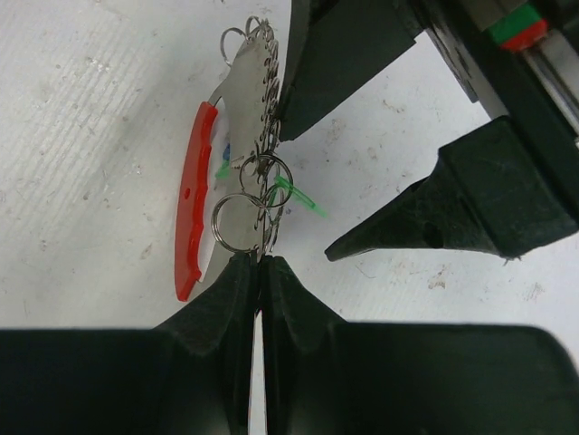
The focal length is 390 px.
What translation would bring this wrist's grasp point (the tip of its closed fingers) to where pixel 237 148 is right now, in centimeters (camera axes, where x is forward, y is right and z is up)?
(2.9, -1.2, 4.9)

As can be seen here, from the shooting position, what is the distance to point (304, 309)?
9.0cm

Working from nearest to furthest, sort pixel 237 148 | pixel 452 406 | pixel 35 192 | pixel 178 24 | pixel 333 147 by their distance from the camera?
pixel 452 406
pixel 237 148
pixel 35 192
pixel 178 24
pixel 333 147

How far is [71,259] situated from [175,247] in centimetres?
5.7

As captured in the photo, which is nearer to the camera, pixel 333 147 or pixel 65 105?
pixel 65 105

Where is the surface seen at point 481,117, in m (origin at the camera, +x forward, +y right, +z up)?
(0.318, 0.152, 0.079)

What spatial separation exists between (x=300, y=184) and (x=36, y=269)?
0.538 ft

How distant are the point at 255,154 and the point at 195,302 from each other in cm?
8.2

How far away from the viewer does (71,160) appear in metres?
0.214

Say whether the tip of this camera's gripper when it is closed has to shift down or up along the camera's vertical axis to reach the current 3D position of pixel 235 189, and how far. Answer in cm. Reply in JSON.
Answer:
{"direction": "up", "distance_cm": 2.9}

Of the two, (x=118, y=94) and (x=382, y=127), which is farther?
(x=382, y=127)

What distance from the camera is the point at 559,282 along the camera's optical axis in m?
0.339

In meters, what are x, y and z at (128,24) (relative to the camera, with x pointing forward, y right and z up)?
(0.229, -0.097, 0.116)

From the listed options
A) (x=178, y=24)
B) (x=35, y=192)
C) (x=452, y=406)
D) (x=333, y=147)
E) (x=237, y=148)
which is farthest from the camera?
(x=333, y=147)

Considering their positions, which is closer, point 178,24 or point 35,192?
point 35,192

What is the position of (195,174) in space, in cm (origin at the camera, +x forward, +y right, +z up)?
(21.7, -5.2, 2.4)

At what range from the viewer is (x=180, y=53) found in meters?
0.238

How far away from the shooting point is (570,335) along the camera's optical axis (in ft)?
1.118

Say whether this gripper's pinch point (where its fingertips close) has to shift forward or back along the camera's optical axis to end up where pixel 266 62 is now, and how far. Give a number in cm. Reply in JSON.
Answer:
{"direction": "forward", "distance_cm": 3.1}

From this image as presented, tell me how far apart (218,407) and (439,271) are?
0.265m

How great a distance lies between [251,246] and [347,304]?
0.465 ft

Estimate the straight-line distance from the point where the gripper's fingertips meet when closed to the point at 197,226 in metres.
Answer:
0.068

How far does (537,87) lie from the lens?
4.51 inches

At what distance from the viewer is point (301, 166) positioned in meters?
0.263

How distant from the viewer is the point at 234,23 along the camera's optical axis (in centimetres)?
25.2

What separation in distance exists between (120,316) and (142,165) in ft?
0.290

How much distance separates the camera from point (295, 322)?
8.2 cm
